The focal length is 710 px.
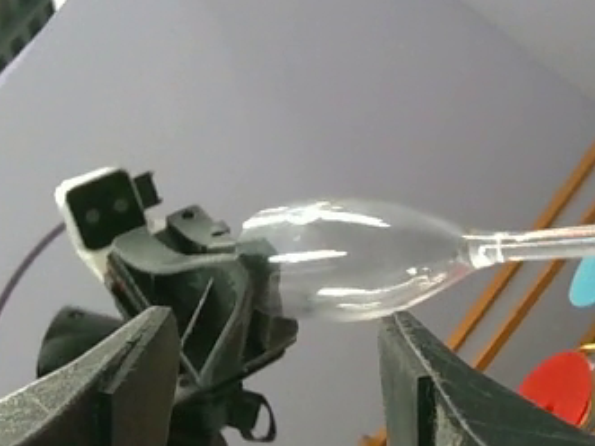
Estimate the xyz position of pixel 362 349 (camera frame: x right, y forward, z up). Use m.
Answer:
(0.080, 0.877, -0.158)

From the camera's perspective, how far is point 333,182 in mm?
895

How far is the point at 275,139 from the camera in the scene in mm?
891

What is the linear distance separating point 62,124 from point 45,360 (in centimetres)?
48.9

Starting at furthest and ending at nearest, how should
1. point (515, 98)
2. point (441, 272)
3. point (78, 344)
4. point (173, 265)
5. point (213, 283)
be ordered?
1. point (515, 98)
2. point (78, 344)
3. point (173, 265)
4. point (213, 283)
5. point (441, 272)

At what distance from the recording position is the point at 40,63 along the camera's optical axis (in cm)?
86.8

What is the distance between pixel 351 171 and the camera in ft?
2.95

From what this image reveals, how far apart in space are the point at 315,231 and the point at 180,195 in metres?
0.60

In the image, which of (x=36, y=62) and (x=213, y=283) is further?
(x=36, y=62)

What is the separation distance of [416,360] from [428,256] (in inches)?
5.61

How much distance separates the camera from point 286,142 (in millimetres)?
893

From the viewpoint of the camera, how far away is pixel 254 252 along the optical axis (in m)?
0.31

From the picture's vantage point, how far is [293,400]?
861 mm

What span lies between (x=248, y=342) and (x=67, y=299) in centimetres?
55.7

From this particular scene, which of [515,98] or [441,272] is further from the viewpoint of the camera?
[515,98]

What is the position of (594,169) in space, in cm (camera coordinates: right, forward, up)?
(29.3, 69.4, 5.2)

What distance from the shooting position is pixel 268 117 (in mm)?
893

